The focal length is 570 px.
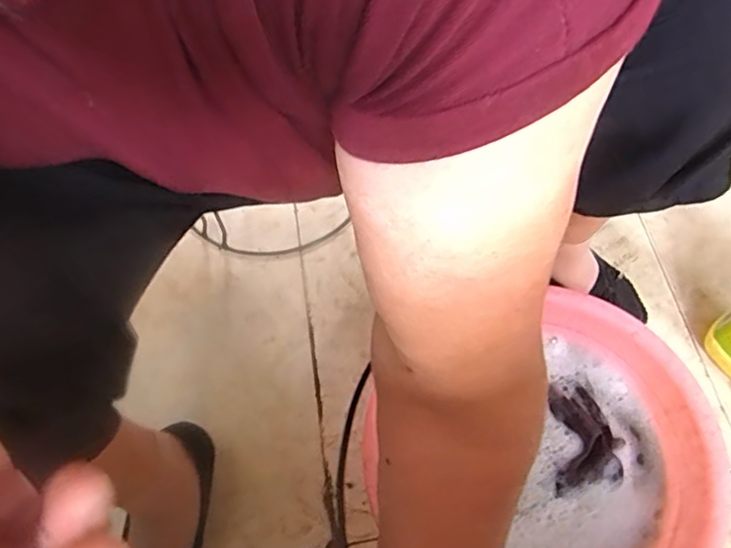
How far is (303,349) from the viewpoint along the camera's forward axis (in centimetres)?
74.2

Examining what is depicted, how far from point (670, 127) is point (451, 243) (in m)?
0.403

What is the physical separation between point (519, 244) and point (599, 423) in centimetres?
49.4

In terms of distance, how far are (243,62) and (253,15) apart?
0.020m

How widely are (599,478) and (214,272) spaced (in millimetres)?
558

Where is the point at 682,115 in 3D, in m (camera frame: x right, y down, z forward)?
(0.274, -0.137, 0.480)

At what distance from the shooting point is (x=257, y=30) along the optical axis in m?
0.156

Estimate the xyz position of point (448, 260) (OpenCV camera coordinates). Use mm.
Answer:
(30, -4, 200)

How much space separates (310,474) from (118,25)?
586 mm

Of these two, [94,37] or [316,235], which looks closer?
[94,37]

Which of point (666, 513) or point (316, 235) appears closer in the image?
point (666, 513)

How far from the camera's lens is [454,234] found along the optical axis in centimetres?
19.3

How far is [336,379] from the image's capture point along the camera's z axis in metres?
0.712

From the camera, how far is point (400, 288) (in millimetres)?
221

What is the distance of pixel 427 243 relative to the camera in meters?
0.197

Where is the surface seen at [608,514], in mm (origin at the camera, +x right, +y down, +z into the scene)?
(256, 254, 573)

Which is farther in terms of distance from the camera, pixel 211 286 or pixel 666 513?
pixel 211 286

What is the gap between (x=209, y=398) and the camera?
0.735 meters

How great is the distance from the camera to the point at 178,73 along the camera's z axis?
0.196m

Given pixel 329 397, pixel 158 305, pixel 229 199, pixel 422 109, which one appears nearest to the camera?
pixel 422 109

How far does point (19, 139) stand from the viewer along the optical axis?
0.269 metres

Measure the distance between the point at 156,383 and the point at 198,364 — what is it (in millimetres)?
56

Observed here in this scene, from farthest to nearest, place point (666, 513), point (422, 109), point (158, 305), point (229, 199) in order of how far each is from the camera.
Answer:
point (158, 305)
point (666, 513)
point (229, 199)
point (422, 109)
